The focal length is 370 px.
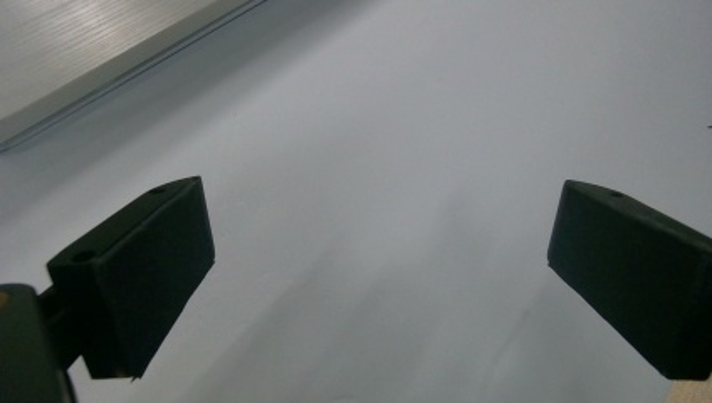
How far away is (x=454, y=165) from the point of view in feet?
0.523

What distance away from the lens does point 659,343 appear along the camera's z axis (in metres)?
0.063

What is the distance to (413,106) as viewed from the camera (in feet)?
0.583

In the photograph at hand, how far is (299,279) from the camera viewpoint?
0.135m

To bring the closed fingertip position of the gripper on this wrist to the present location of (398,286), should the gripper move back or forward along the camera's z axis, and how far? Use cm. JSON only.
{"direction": "forward", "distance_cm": 2.1}

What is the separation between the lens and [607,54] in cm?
19.4

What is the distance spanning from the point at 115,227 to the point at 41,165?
0.140 m

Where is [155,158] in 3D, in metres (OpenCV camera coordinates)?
(-0.092, -0.020, 0.166)

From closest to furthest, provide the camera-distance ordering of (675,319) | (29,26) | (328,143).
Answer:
(675,319), (328,143), (29,26)

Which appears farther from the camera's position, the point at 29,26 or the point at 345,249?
the point at 29,26

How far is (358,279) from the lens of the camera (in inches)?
5.28

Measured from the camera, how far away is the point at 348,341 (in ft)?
0.404

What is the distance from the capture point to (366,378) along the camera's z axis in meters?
0.117

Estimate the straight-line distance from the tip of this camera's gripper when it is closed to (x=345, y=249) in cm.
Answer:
3.6

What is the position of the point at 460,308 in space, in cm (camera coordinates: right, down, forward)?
(3.7, 3.7, 12.8)

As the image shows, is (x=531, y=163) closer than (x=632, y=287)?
No

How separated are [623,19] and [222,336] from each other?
0.265 metres

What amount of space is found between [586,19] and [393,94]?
0.130 m

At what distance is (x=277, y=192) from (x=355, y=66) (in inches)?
3.35

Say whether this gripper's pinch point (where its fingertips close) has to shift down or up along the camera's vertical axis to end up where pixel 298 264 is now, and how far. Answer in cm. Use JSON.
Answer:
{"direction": "down", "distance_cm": 2.2}

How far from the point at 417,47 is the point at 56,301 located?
0.629 feet

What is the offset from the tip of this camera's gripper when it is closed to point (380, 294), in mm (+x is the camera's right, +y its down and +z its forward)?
(-1, 31, 20)

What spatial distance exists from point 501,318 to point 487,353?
0.013 m

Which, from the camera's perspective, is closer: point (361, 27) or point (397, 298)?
point (397, 298)

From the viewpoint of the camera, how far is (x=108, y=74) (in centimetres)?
18.2

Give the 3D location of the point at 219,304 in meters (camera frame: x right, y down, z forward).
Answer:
(-0.049, 0.037, 0.131)

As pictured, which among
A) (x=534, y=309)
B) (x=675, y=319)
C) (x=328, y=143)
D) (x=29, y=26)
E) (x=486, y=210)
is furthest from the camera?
(x=29, y=26)
